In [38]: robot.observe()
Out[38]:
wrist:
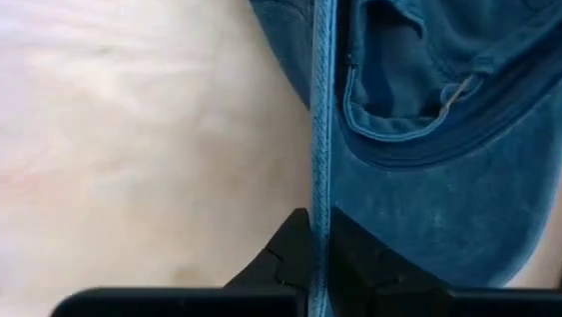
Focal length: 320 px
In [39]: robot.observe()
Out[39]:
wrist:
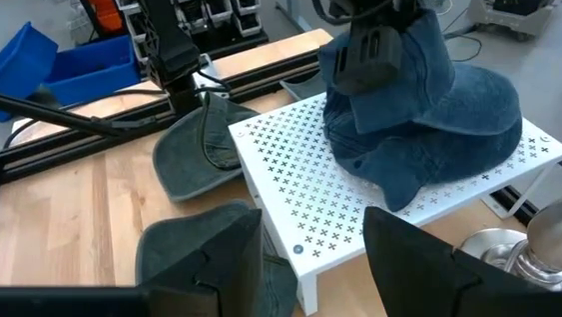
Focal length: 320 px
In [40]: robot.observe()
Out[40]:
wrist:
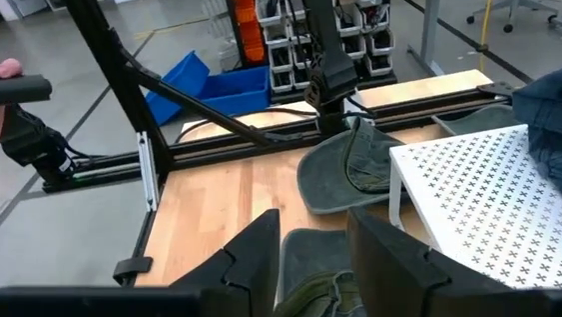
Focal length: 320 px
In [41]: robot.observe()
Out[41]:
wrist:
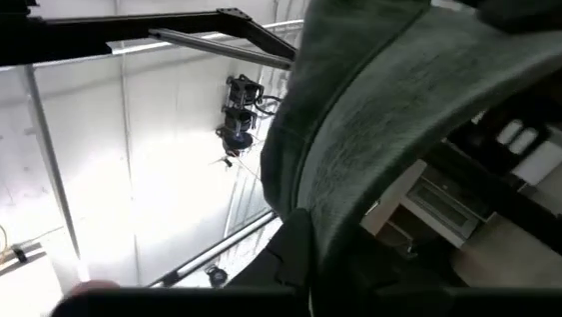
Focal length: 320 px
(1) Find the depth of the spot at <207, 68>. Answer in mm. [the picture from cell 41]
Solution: 2785
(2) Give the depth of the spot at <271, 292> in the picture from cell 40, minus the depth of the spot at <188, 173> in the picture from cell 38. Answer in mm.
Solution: -75
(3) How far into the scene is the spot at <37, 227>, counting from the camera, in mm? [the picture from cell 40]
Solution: 1857
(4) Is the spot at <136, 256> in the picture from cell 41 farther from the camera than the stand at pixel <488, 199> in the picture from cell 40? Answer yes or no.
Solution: Yes.
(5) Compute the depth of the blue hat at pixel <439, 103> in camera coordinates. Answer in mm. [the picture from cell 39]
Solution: 289
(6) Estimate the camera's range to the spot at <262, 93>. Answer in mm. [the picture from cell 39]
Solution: 670
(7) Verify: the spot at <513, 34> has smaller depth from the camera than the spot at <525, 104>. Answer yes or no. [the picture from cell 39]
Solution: No.
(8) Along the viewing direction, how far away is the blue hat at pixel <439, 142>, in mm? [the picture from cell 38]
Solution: 169
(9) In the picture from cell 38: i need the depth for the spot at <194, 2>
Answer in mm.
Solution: 150
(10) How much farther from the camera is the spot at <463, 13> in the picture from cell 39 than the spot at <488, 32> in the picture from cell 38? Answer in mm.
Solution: 2302
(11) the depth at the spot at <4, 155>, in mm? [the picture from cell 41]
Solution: 2089
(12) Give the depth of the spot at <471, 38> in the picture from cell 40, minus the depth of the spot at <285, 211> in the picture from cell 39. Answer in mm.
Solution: 2461
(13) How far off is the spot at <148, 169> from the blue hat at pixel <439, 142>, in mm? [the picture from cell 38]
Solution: 148
